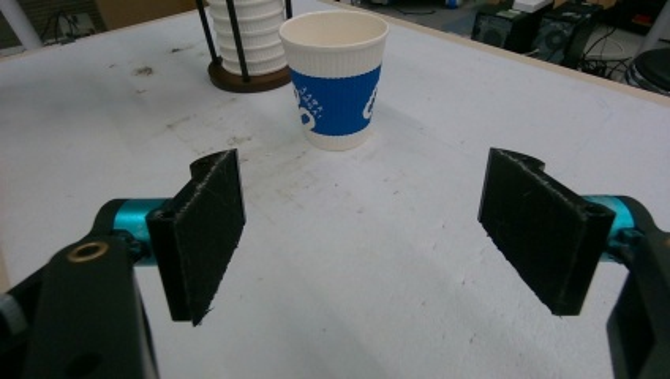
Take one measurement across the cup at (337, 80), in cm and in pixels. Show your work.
Physical size ≈ 6.3 cm
Opposite edges: (293, 80), (378, 80)
Apparent size = 378 − 293 = 85 px
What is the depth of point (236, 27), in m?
0.328
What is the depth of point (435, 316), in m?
0.182
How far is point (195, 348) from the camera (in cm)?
17.3
